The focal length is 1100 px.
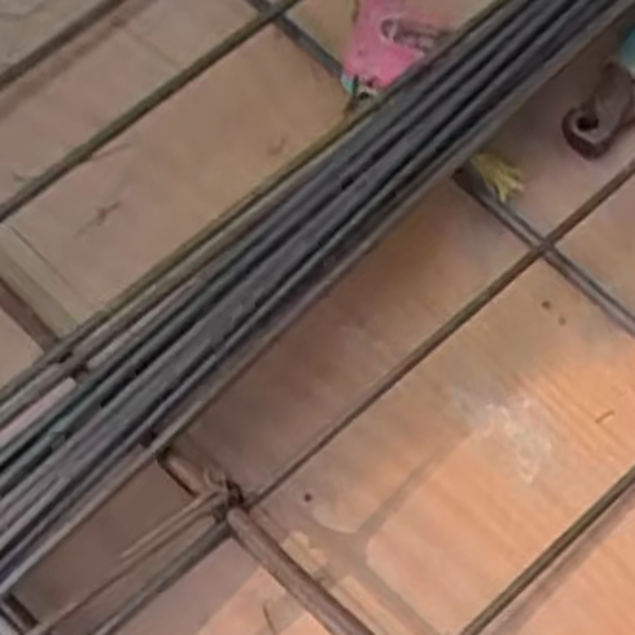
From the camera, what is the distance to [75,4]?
73.6 cm

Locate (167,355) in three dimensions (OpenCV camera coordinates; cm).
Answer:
(-6.5, 1.8, 50.3)

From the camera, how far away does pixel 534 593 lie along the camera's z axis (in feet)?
1.632

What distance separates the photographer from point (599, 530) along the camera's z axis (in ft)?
1.662

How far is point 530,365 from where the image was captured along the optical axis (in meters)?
0.555

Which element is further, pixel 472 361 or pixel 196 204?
pixel 196 204

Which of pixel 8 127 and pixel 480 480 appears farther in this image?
pixel 8 127

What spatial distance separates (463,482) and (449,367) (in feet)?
0.201

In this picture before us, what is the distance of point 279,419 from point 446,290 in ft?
0.361

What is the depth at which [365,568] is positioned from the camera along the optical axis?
1.725ft

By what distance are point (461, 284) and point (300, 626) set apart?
0.195 metres

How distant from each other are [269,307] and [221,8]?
246 millimetres

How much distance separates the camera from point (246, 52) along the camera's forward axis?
622 mm

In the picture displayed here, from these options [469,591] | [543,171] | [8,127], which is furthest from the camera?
[8,127]

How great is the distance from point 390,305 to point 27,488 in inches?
7.80

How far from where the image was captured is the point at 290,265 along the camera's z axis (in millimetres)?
513

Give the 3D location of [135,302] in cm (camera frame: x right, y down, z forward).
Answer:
(-8.1, -0.5, 52.3)

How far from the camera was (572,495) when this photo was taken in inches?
20.31

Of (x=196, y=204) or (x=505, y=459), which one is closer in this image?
(x=505, y=459)

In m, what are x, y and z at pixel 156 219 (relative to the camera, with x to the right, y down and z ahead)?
(-0.090, -0.053, 0.666)

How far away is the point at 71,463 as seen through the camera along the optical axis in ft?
1.585

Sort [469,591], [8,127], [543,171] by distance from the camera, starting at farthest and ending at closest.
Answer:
[8,127] → [543,171] → [469,591]

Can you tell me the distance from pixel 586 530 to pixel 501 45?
23.9 centimetres
